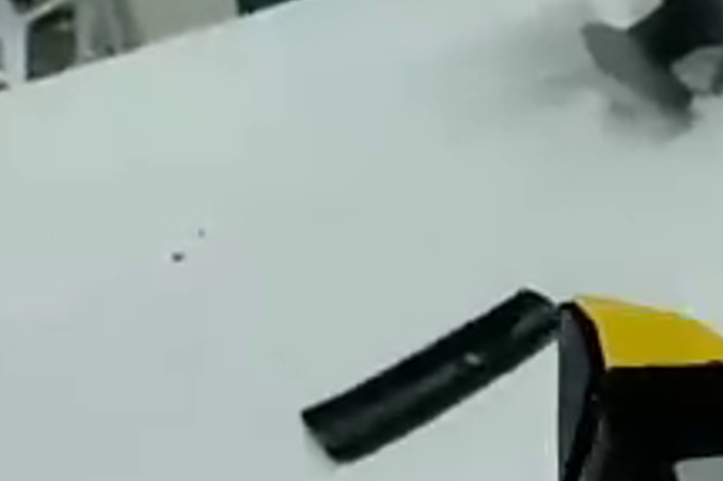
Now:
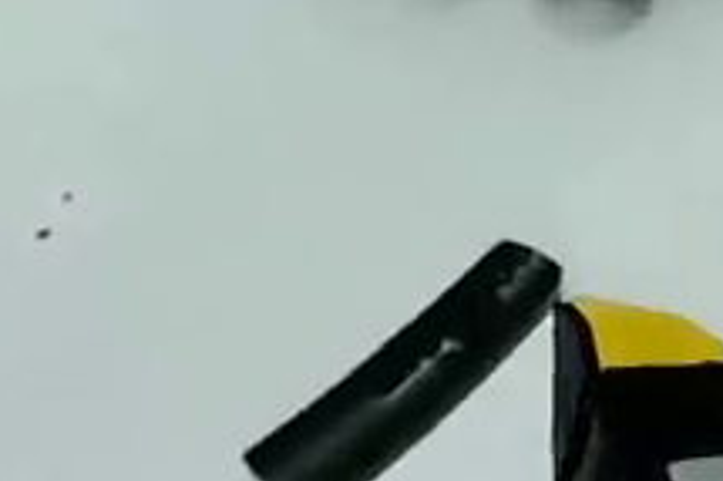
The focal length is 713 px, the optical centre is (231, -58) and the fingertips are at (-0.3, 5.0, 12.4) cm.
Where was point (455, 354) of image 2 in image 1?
[475, 365]
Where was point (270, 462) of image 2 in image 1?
[321, 421]
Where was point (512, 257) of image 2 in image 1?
[529, 303]
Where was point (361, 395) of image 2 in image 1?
[397, 383]
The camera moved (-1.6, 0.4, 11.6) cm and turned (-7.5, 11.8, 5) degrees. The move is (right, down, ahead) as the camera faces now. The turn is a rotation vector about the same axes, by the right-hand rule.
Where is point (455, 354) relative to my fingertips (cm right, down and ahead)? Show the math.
In image 1: (475, 365)
Lens distortion: too large to triangulate
Depth: about 23.6 cm
Right of the camera: about 8.8 cm
Down from the camera: about 16.1 cm
Offset = (right, down, depth) - fingertips = (8.8, 16.1, 23.6) - (-0.3, 5.0, 12.4) = (9.1, 11.1, 11.2) cm
Is that point where the fingertips would close? no
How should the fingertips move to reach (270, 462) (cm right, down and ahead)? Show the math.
In image 1: (321, 421)
Lens distortion: large, but it has little effect on this depth
Corrected for the turn = (321, 421) rotated by (7.5, -11.8, -5) degrees = (207, 290)
Shift in y = 290 - 462 = -172 px
Pixels from centre = 290 - (-58) = 348 px
Depth = (focal length * move down - pixels from centre * move ahead) / shift = (713 * 0.4 - 348 * 11.6) / (-172) = (285.2 - 4036.8) / (-172) = -3751.6 / (-172) = 21.8 cm
Right of the camera: about 1.5 cm
Down from the camera: about 19.7 cm
Offset = (right, down, depth) - fingertips = (1.5, 19.7, 21.8) - (-0.3, 5.0, 12.4) = (1.8, 14.7, 9.4) cm
Is that point where the fingertips would close? no
